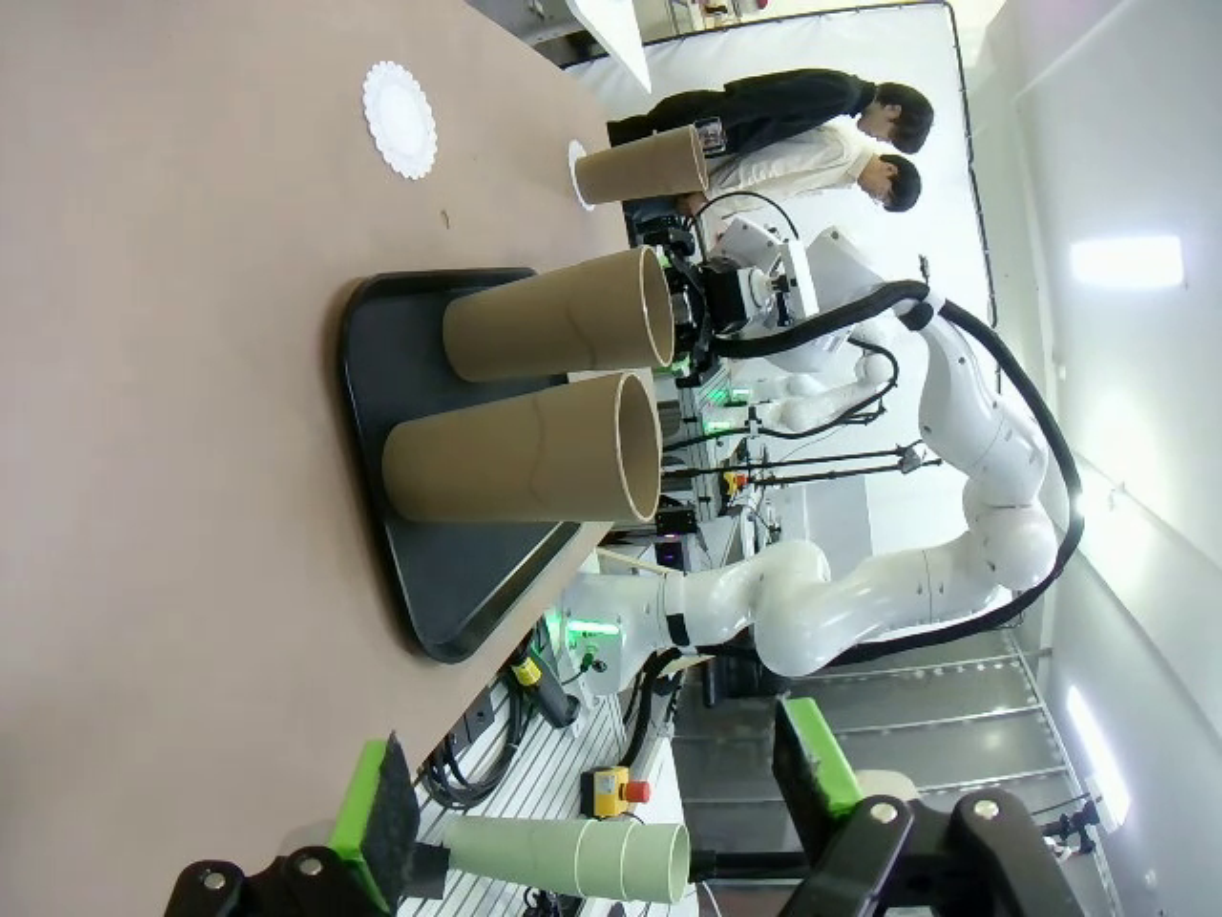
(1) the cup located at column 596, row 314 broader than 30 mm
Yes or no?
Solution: Yes.
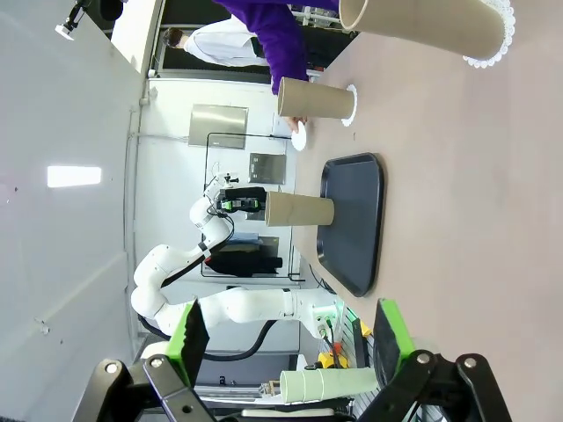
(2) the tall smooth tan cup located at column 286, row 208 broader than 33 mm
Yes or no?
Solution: Yes.
